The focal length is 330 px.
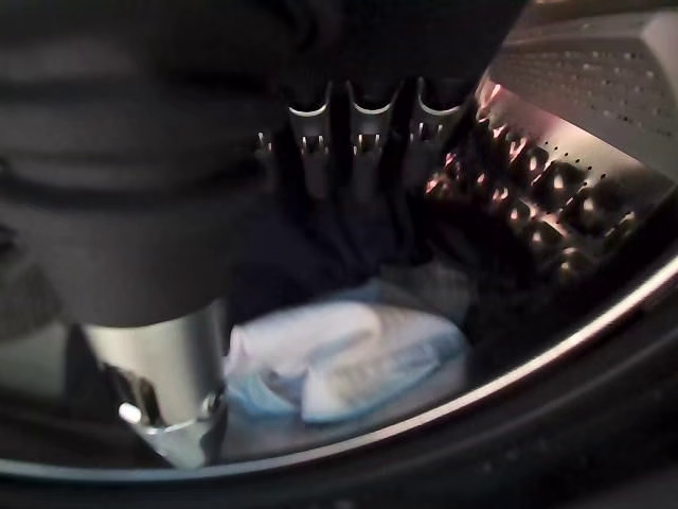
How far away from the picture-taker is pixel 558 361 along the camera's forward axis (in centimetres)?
10.7

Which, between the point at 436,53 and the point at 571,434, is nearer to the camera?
the point at 436,53

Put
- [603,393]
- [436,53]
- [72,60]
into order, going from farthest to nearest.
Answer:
[603,393]
[436,53]
[72,60]

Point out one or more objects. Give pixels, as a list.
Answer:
- dark blue cloth (307, 266)
- drum (551, 160)

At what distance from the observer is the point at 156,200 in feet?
0.17

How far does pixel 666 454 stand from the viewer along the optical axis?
0.11 m

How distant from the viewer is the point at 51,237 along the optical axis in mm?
53

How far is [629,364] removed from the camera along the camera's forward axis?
0.331 ft

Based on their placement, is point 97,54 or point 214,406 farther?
point 214,406

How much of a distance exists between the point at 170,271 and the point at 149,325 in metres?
0.01

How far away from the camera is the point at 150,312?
6.4 cm

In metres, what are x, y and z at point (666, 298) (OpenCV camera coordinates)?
(0.109, 0.009, 0.105)

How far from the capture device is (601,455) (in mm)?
112

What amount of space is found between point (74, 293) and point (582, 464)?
0.507ft

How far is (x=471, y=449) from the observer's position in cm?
11.0

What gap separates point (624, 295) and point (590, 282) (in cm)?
2.1

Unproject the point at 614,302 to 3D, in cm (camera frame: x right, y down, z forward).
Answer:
(9.5, 1.0, 10.9)

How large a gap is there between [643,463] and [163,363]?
0.524ft
